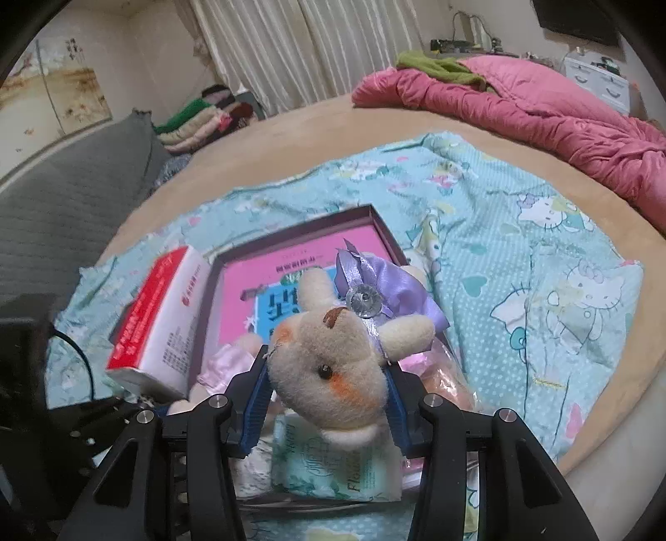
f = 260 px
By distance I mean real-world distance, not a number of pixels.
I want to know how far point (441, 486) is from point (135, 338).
257 millimeters
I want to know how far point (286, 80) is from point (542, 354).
2911 millimeters
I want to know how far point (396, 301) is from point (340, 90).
2938 millimeters
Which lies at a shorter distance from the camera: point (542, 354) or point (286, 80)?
point (542, 354)
